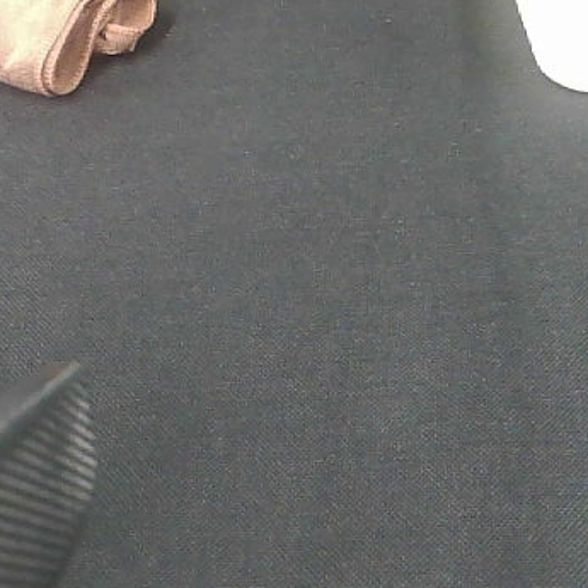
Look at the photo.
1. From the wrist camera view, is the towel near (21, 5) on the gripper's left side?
yes
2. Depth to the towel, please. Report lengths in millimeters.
483 millimetres
